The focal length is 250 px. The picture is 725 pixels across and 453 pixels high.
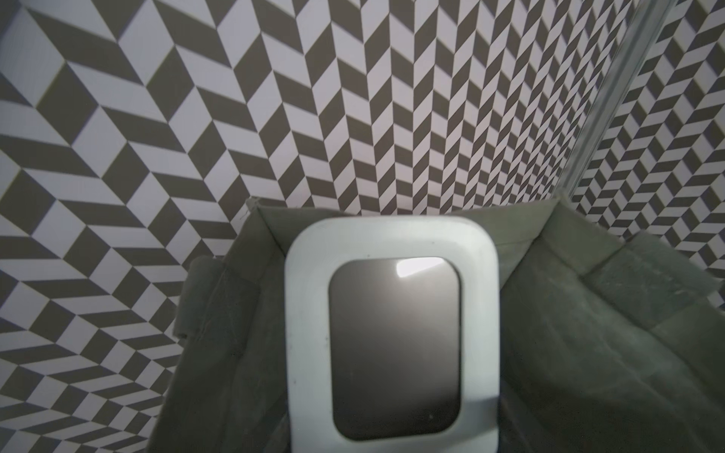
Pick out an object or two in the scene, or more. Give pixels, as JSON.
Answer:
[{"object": "white alarm clock", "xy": [392, 333]}]

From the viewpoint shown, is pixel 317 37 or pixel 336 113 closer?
pixel 317 37

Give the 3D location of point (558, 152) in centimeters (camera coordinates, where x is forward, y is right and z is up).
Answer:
(47.1, 33.7, 14.7)

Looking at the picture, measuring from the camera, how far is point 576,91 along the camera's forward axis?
1.298ft

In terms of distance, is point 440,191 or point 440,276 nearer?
point 440,276

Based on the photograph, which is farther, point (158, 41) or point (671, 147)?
point (671, 147)

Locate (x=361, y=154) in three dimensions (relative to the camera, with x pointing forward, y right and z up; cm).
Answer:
(26.7, -1.5, 8.1)

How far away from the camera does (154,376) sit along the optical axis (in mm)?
278

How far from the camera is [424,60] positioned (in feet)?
0.804

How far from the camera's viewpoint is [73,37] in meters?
0.134

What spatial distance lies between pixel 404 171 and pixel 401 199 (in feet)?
0.120

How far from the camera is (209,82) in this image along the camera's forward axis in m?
0.173

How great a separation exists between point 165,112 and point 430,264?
0.202 meters

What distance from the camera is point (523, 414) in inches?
2.76

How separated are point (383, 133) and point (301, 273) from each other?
22.6 cm

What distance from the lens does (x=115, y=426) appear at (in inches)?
11.12

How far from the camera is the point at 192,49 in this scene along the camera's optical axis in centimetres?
16.0

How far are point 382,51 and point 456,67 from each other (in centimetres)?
9.4
